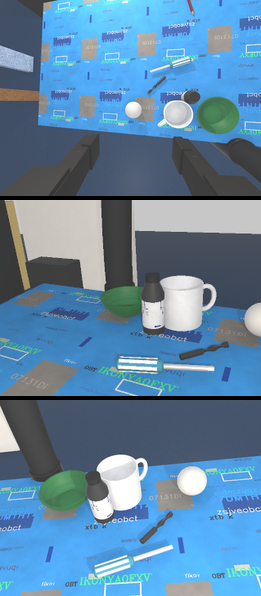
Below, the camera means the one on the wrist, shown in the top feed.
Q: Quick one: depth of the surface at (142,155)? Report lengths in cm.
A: roughly 116.2 cm
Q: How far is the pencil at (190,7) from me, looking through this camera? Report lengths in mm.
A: roughly 495 mm
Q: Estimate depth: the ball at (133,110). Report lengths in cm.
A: roughly 48.0 cm
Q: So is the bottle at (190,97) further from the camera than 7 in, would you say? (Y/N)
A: Y
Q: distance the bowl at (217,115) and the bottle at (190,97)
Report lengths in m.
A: roughly 0.180 m
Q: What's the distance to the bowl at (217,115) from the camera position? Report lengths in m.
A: roughly 0.468 m
